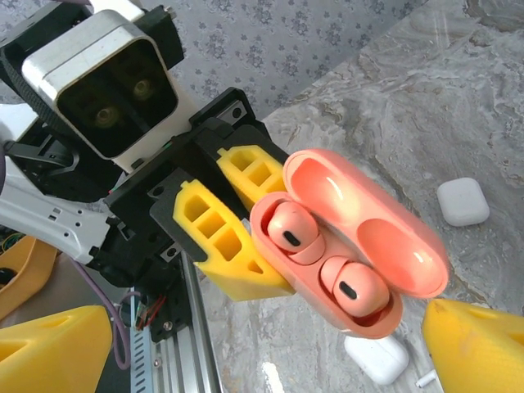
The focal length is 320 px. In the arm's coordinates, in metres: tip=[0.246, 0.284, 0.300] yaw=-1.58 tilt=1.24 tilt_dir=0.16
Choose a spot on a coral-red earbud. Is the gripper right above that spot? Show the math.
Coral-red earbud: pixel (361, 292)
Where the gripper would land: below the picture
Gap right in the picture ≈ 0.026 m
Gap up in the picture ≈ 0.007 m
Picture right, in the arm's axes = (cos(yaw), sin(yaw)) = (cos(-1.58), sin(-1.58)) = (-0.009, -1.000)
Picture up, in the arm's axes = (-sin(yaw), cos(yaw)) = (1.000, -0.009)
Move = gap right · picture right + gap up · picture up = 0.026 · (-0.009, -1.000) + 0.007 · (1.000, -0.009) = (0.007, -0.026) m
New position = tip + move = (0.246, 0.284) + (0.007, -0.026) = (0.253, 0.258) m
Length of the move = √(0.007² + (-0.026)²) = 0.027 m
Lined up (within 0.02 m)? 0.027 ≥ 0.02, so no
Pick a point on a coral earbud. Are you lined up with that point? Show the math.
Coral earbud: pixel (293, 232)
Where the gripper would land: below the picture
Gap right in the picture ≈ 0.012 m
Gap up in the picture ≈ 0.025 m
Picture right, in the arm's axes = (cos(yaw), sin(yaw)) = (cos(-1.58), sin(-1.58)) = (-0.009, -1.000)
Picture up, in the arm's axes = (-sin(yaw), cos(yaw)) = (1.000, -0.009)
Move = gap right · picture right + gap up · picture up = 0.012 · (-0.009, -1.000) + 0.025 · (1.000, -0.009) = (0.025, -0.012) m
New position = tip + move = (0.246, 0.284) + (0.025, -0.012) = (0.271, 0.272) m
Length of the move = √(0.025² + (-0.012)²) = 0.028 m
Lined up (within 0.02 m)? 0.028 ≥ 0.02, so no
